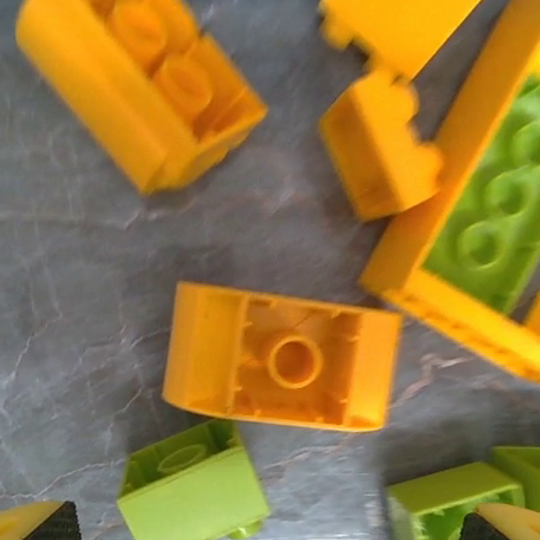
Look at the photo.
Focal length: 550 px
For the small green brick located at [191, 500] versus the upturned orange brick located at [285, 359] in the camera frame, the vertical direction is down.
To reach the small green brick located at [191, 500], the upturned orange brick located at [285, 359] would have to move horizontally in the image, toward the left.
